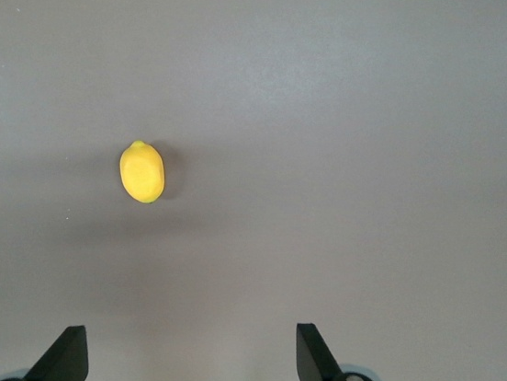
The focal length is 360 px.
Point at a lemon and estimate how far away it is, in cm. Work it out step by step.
Position in the image: (140, 163)
Opposite edges: (141, 141), (141, 202)
Apparent span = 202 - 141 = 61 px
True span ≈ 8.7 cm
Depth = focal length * true span / apparent span = 360 * 8.7 / 61 = 51.3 cm
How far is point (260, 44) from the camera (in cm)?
49.9
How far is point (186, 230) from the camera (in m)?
0.574
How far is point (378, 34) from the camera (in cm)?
49.2
